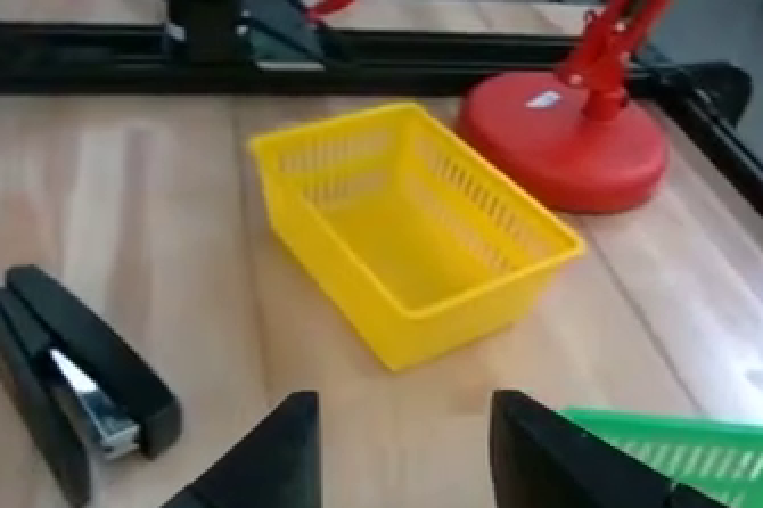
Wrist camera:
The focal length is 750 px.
To fit around the black stapler at column 94, row 399, the fingers should spread 0.050m.
